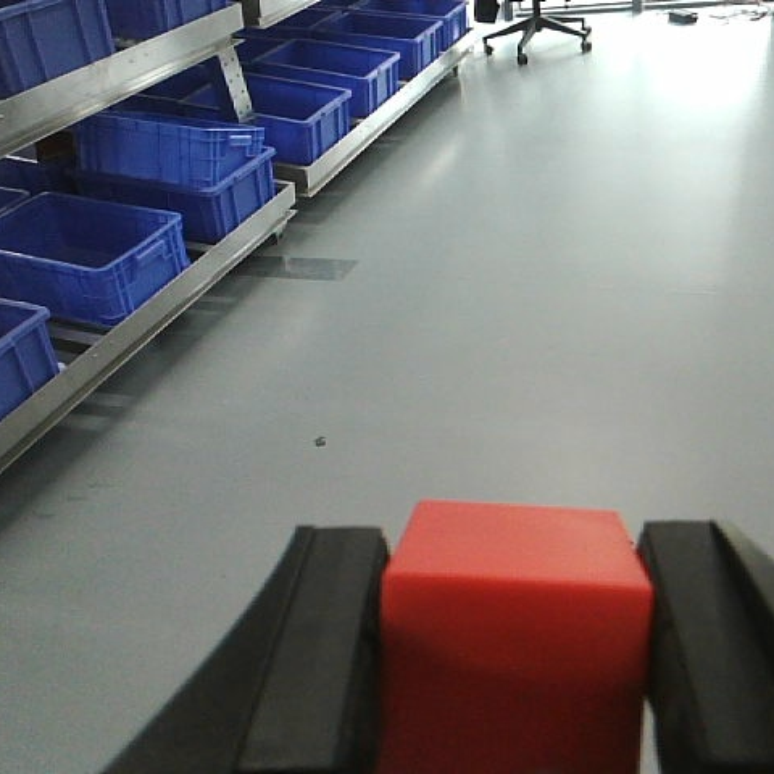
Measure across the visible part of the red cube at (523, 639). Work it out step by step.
Real size ≈ 3.4 cm
Endpoints: (382, 637), (648, 641)
Size in the image = sqrt((648 - 382)^2 + (641 - 637)^2) = 266 px
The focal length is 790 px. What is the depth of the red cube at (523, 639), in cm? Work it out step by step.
Distance = focal length * real size / size in the image = 790 * 3.4 / 266 = 10.1 cm
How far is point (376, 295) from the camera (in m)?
2.322
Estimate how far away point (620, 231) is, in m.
2.455
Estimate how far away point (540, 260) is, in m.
2.367
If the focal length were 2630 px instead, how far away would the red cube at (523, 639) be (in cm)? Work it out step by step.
Distance = focal length * real size / size in the image = 2630 * 3.4 / 266 = 33.6 cm
